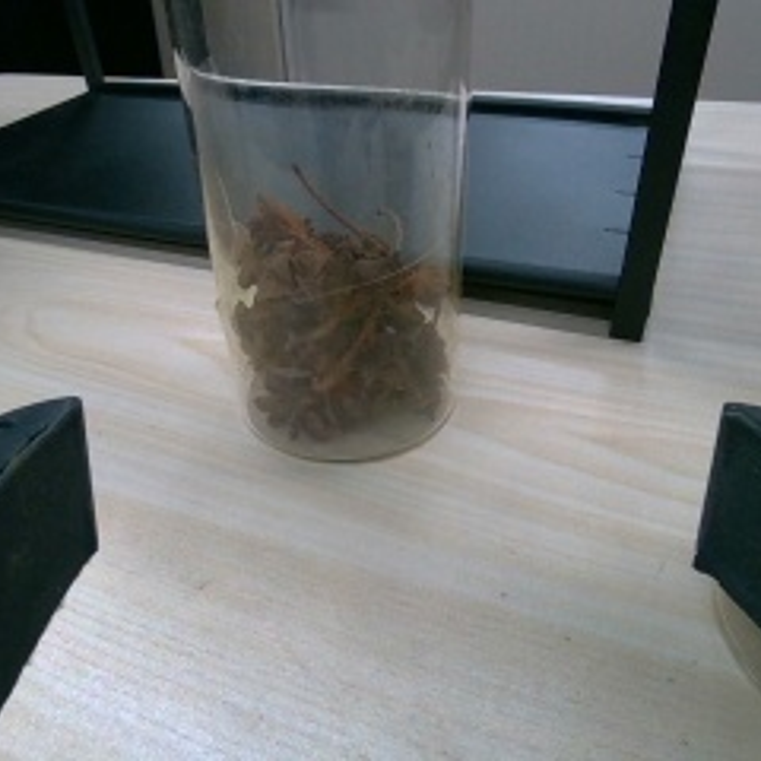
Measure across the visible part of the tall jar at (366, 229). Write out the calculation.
Physical span: about 6.1 cm
Opposite edges: (207, 229), (458, 229)
Apparent span = 458 - 207 = 251 px
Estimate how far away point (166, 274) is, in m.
0.283
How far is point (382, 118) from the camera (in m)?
0.141
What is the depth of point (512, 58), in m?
1.502
